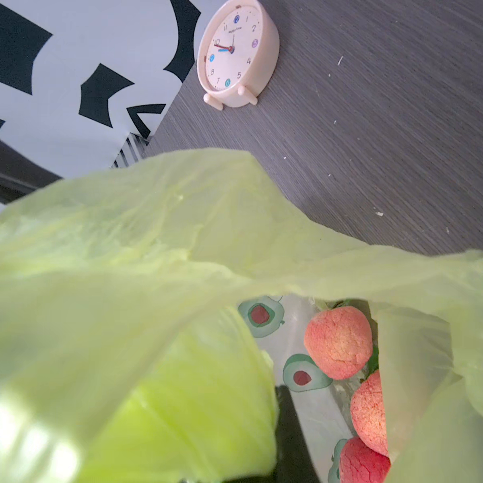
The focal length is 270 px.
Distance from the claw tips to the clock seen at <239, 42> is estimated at 0.407 metres.
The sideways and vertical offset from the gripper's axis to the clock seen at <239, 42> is 0.058 metres left and 0.151 metres up.
